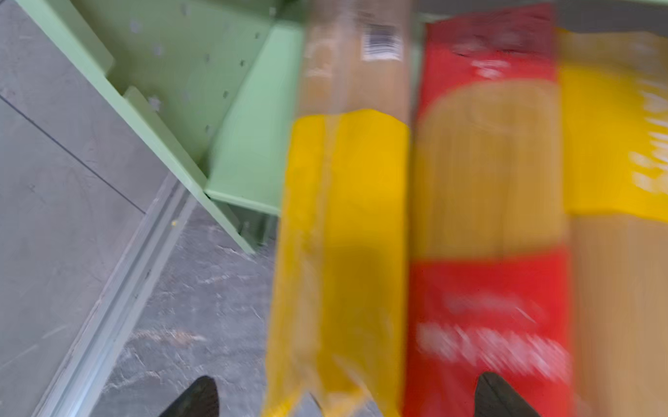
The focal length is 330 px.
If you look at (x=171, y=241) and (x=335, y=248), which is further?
(x=171, y=241)

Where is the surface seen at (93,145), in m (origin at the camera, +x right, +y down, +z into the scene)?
(-0.230, -0.056, 0.325)

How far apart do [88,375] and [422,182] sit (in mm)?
335

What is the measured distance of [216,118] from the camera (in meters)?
0.225

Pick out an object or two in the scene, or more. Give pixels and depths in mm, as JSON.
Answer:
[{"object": "yellow-ended bag", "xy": [340, 246], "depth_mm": 156}, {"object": "red bag", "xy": [487, 217], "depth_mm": 159}]

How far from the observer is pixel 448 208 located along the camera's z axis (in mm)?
169

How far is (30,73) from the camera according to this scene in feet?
0.865

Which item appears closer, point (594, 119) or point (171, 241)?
point (594, 119)

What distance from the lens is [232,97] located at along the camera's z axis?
0.787ft

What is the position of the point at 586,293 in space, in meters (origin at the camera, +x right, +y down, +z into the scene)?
(0.116, 0.037, 0.145)

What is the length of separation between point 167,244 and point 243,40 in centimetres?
21.1

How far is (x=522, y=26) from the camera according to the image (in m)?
0.214

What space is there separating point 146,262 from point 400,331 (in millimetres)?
302

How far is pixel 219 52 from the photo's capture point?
8.53 inches

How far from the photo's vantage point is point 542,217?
0.504 ft

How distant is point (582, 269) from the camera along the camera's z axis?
15.0cm

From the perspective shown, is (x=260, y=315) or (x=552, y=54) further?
(x=260, y=315)

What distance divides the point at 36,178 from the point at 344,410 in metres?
0.308
